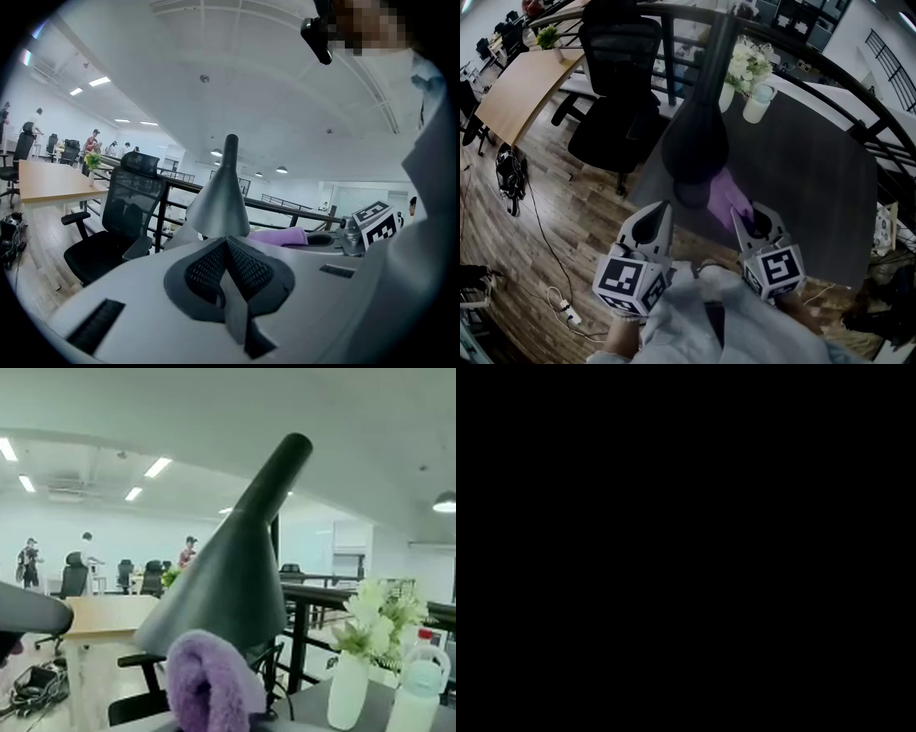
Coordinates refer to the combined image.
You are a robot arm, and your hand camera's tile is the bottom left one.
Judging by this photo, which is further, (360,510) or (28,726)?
(360,510)

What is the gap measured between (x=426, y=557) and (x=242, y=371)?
21.492 ft

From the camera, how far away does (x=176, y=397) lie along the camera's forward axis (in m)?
2.218

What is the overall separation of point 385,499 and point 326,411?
7.685 feet

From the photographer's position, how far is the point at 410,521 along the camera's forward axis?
16.921 ft

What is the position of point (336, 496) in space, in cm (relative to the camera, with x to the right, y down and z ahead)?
(166.5, -86.2, 363.4)

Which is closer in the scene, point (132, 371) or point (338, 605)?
point (338, 605)

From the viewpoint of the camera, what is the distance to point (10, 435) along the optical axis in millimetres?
1546

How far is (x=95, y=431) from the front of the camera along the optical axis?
1.870 metres

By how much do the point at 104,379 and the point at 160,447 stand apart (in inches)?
32.67

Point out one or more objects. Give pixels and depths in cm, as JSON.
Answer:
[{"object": "lamp", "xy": [228, 585], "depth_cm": 20.7}]

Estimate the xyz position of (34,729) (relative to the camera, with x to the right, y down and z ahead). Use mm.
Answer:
(-1241, 1105, 1010)

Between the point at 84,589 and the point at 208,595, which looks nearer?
the point at 208,595

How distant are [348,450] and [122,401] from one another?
10.172ft

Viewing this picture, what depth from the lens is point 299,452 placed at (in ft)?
0.979

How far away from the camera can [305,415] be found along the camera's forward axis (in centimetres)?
291.8

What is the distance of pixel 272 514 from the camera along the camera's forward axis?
264 millimetres

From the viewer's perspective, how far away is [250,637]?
0.185 metres
